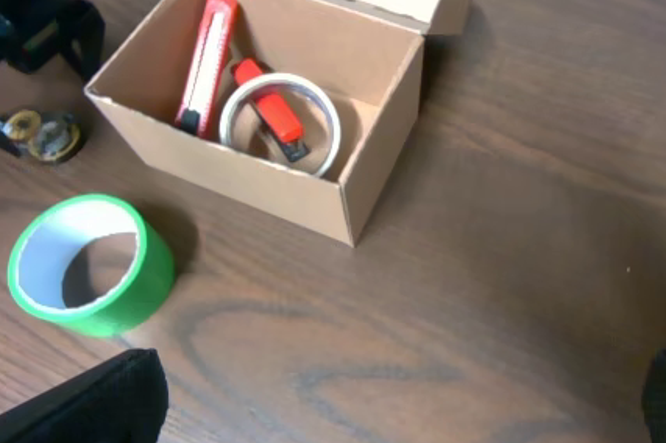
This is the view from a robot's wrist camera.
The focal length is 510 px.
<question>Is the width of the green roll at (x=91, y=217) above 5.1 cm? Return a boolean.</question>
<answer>true</answer>
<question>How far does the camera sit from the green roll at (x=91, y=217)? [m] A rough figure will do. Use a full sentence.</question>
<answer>In camera coordinates, the green roll at (x=91, y=217) has a depth of 0.37 m.</answer>
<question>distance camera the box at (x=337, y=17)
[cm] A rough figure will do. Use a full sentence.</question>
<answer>The range from the camera to the box at (x=337, y=17) is 38 cm.</answer>
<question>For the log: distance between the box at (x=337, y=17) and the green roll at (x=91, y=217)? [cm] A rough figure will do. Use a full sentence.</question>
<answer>The 3D distance between the box at (x=337, y=17) and the green roll at (x=91, y=217) comes to 23 cm.</answer>
